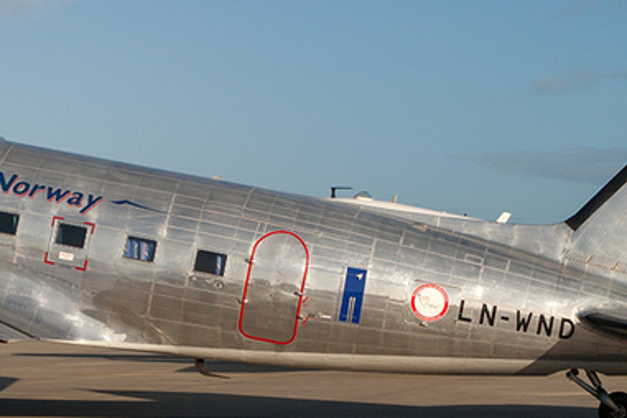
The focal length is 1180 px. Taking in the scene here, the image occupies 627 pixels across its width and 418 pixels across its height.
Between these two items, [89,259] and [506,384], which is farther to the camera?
[506,384]

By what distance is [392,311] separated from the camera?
18.5m

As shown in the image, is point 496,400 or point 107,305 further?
point 496,400

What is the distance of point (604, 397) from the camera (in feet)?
65.1

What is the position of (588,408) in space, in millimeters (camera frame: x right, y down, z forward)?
(5581, 4088, 24462)

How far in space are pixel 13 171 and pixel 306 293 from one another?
534 cm

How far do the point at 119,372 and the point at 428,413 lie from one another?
16731 mm

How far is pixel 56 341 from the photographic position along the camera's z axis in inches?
712

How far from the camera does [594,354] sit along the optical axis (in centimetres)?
1844

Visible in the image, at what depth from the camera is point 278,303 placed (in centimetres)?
1849

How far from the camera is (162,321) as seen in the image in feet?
61.1

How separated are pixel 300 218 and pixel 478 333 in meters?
3.33

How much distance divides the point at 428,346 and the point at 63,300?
19.2 ft

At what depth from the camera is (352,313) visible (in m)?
18.5

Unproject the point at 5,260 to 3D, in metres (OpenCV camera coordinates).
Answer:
(-5.00, 0.84, 18.85)

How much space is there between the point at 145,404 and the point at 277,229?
27.5 feet

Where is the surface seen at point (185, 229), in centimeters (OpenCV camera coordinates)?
(-206, 33, 1883)

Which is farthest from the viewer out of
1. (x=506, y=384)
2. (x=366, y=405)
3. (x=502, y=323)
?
(x=506, y=384)

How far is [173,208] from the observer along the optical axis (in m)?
19.1

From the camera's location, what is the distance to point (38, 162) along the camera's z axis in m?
19.7

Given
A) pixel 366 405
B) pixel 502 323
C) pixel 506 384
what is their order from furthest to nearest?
pixel 506 384 > pixel 366 405 > pixel 502 323

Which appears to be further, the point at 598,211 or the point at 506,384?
the point at 506,384

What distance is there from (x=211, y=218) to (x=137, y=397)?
9.67 metres
